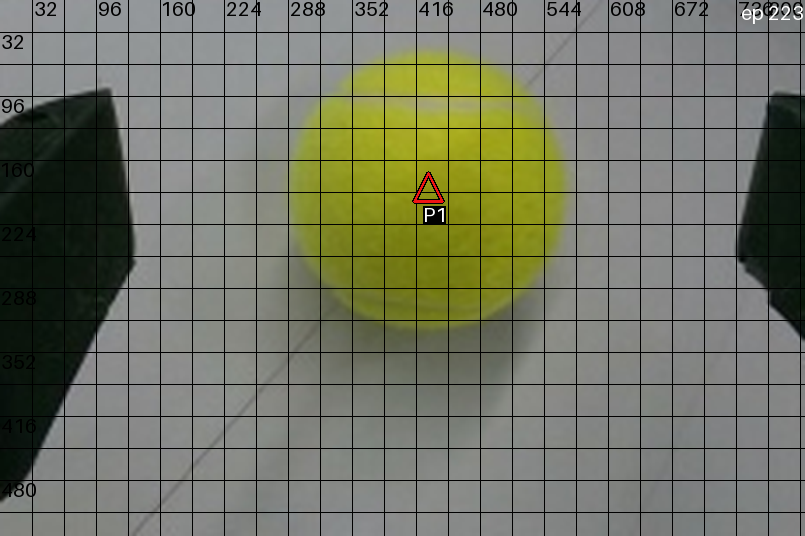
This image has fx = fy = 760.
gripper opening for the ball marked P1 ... 6 centimeters
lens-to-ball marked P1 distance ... 16 centimeters
